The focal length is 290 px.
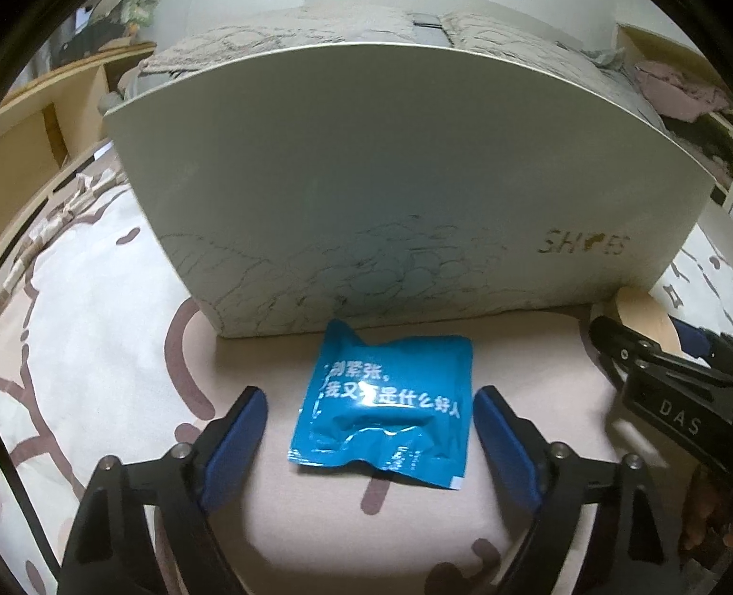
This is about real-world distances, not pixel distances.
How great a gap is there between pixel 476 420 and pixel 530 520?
0.04 metres

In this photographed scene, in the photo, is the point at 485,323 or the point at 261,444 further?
the point at 485,323

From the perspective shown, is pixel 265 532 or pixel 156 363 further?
pixel 156 363

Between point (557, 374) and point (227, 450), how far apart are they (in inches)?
4.64

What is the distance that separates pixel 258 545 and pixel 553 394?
115mm

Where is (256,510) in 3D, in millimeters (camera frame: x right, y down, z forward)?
(-34, 64, 67)

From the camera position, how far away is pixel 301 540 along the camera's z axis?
61mm

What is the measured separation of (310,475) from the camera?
0.248 feet

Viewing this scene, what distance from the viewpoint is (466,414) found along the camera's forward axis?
0.08 meters

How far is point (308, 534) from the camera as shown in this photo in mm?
63

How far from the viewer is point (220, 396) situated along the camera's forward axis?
0.303ft

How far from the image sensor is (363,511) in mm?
68

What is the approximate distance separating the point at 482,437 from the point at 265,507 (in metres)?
0.07

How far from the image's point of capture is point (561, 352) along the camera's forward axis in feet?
0.34

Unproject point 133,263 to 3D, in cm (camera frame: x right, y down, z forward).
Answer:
(-15.3, -2.5, 14.6)

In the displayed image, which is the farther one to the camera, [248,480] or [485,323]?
[485,323]

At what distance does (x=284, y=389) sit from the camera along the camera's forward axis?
0.10 meters

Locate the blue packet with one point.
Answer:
(382, 409)
